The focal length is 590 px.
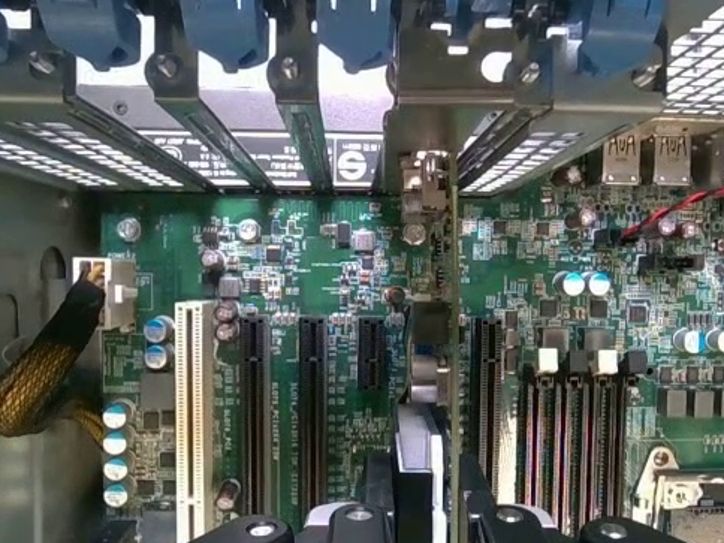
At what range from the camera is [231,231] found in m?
0.209

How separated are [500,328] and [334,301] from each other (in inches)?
2.33

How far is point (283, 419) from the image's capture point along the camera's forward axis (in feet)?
0.682

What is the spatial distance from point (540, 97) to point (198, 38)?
57 millimetres

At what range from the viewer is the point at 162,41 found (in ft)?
0.323

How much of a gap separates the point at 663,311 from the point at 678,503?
7.0 cm

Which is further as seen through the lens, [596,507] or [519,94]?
[596,507]

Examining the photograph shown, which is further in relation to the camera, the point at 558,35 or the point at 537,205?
the point at 537,205

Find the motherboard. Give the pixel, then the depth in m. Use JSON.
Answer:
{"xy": [332, 259], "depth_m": 0.210}

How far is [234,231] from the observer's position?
0.209 meters

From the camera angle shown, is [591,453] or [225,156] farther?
[591,453]

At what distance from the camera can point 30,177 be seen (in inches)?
6.58

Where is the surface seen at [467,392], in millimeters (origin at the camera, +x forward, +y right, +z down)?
(209, 38, 44)

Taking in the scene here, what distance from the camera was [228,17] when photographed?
0.088 m

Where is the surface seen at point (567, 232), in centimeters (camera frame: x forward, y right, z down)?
(21.2, 7.4, -1.4)

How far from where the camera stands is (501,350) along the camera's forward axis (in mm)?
207

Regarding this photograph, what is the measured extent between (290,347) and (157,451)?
2.34 inches

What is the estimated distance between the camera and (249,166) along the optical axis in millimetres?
169
